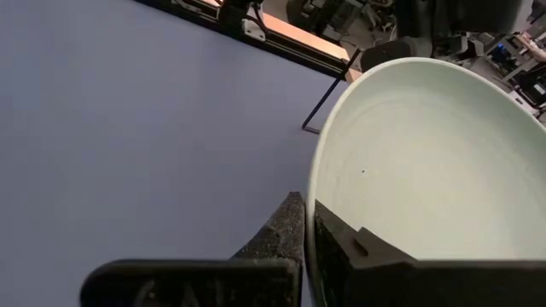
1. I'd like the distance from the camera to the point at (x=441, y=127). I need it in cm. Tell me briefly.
The camera sees the point at (x=441, y=127) at a depth of 16cm.
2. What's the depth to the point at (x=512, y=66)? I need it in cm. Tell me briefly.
The range from the camera to the point at (x=512, y=66) is 426cm.
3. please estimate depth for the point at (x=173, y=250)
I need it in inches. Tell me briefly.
From where the picture was taken, the point at (x=173, y=250) is about 12in away.
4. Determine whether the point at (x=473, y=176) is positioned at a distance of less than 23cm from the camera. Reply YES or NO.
YES
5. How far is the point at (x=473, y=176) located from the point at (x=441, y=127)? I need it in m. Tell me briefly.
The point at (x=441, y=127) lies at a distance from the point at (x=473, y=176) of about 0.04m.
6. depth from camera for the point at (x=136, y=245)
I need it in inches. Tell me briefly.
The depth of the point at (x=136, y=245) is 12in.
